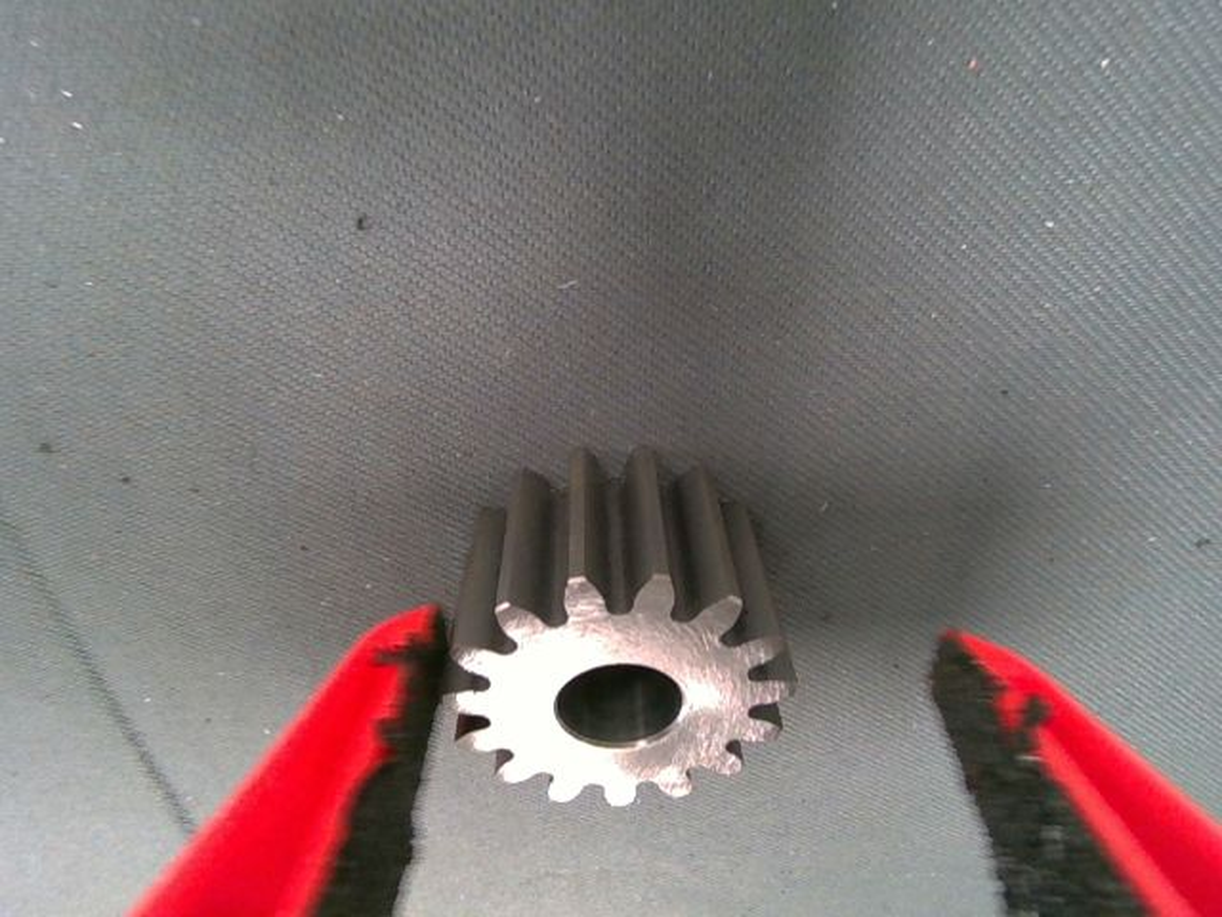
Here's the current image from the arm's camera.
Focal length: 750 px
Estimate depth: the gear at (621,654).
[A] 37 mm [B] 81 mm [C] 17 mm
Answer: [B]
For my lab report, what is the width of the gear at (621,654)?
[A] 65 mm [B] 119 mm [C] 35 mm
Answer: [C]
